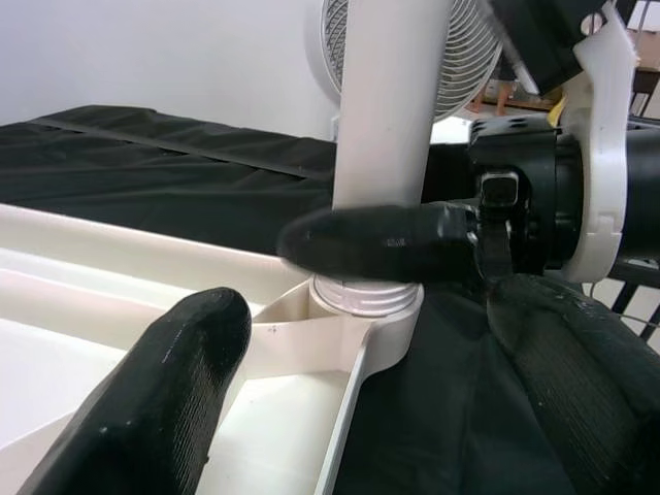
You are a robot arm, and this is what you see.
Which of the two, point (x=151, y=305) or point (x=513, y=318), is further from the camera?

Point (x=151, y=305).

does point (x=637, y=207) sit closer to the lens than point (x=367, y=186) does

Yes.

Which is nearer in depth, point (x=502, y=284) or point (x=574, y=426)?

Point (x=574, y=426).

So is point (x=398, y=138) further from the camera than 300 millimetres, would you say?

No.

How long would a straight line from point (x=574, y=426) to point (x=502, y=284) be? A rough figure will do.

32 millimetres.

